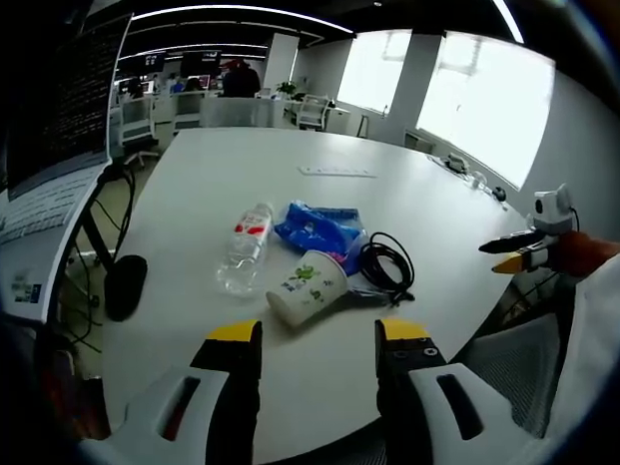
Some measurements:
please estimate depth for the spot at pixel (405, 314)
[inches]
10.9
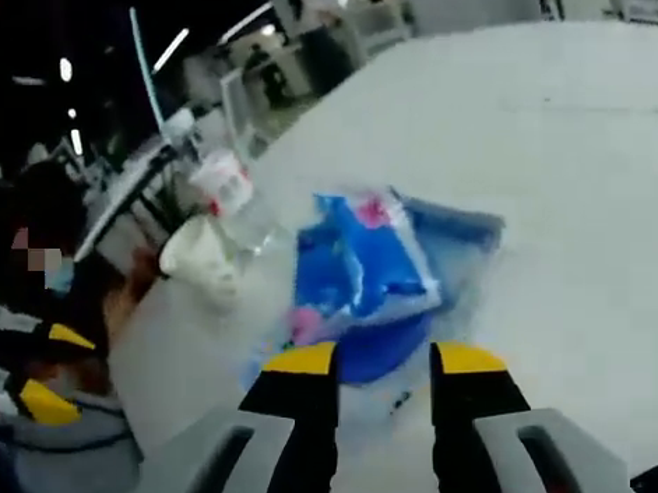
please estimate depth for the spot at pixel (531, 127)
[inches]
9.8
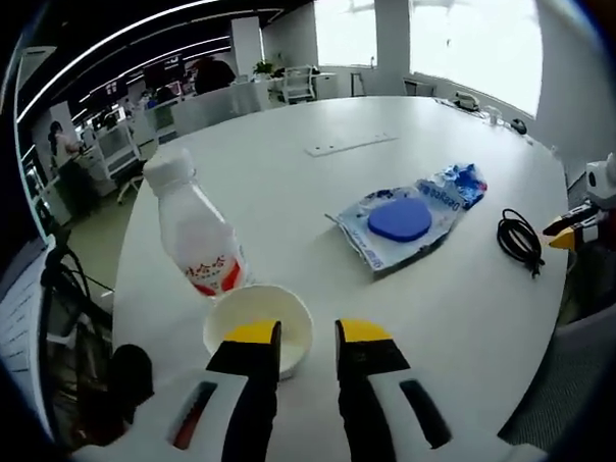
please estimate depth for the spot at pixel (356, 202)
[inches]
12.1
